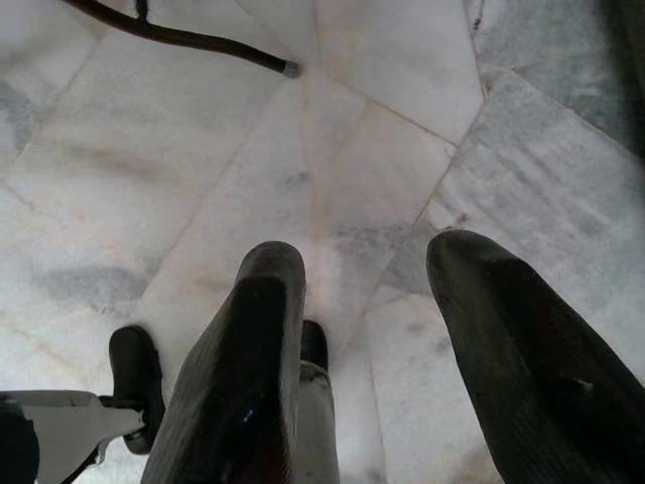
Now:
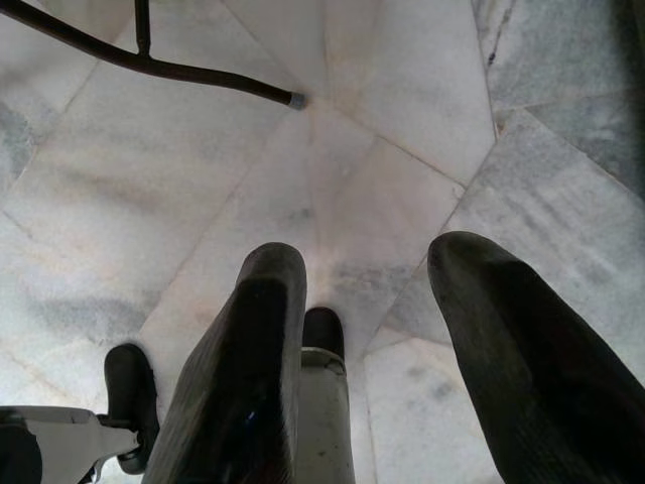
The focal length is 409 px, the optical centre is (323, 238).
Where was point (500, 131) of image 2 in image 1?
[488, 92]
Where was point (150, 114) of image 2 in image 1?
[149, 88]
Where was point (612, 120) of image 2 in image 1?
[596, 77]
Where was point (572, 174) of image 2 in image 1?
[561, 130]
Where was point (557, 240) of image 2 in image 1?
[550, 194]
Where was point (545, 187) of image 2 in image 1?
[535, 143]
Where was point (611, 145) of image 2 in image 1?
[597, 101]
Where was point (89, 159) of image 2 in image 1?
[90, 133]
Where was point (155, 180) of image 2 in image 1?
[155, 151]
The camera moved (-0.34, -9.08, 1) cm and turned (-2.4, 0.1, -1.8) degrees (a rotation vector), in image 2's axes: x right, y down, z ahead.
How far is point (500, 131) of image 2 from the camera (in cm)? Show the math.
Match in image 1: (488, 92)
Lens distortion: small
Without the rotation = (488, 92) rotated by (2.4, -0.1, 1.8) degrees = (495, 78)
Disparity in y = 78 - 131 = -53 px
Pixels from centre = 78 - 238 = -160 px
Depth = (focal length * move down - pixels from centre * move ahead) / disparity = (409 * (-9.08) - (-160) * 1) / (-53) = (-3713.72 - (-160)) / (-53) = -3553.72 / (-53) = 67.1 cm
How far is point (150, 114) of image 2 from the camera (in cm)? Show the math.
Match in image 1: (149, 88)
Lens distortion: small
Without the rotation = (149, 88) rotated by (2.4, -0.1, 1.8) degrees = (150, 63)
Disparity in y = 63 - 114 = -51 px
Pixels from centre = 63 - 238 = -175 px
Depth = (focal length * move down - pixels from centre * move ahead) / disparity = (409 * (-9.08) - (-175) * 1) / (-51) = (-3713.72 - (-175)) / (-51) = -3538.72 / (-51) = 69.4 cm
